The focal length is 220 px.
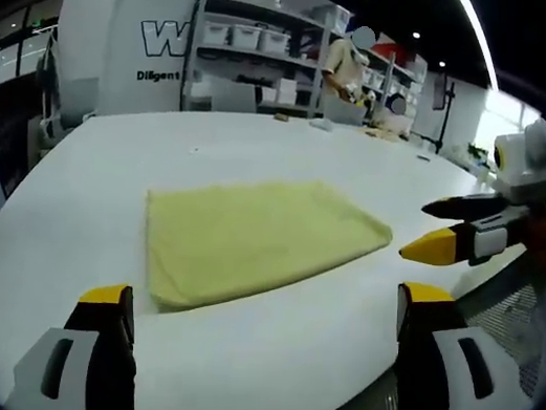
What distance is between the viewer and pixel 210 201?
1.164 feet

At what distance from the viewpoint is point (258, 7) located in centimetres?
163.5

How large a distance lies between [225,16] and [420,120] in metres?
4.66

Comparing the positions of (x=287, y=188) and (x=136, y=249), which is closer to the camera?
(x=136, y=249)

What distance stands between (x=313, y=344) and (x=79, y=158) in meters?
0.62

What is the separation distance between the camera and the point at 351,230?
1.168 feet

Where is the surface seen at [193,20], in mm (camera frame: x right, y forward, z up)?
(-926, 1792, 2121)

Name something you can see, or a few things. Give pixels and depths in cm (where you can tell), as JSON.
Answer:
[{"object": "mesh chair", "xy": [516, 305]}, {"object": "pale yellow garment", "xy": [254, 234], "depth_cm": 30.8}, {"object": "person", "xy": [346, 64], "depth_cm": 137.1}, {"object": "white table", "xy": [117, 158], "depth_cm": 43.3}]

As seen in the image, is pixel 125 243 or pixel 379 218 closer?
pixel 125 243

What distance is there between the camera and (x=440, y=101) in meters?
1.44

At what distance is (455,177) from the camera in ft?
3.06

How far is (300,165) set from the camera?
22.95 inches

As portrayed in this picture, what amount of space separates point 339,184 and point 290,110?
8.751 feet

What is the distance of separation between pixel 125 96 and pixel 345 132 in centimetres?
237.1

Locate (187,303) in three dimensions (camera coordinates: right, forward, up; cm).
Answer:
(-8.4, 19.4, -9.9)

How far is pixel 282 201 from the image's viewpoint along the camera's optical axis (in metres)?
0.40

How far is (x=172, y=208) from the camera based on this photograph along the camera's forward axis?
0.32 meters

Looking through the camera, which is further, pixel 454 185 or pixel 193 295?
pixel 454 185
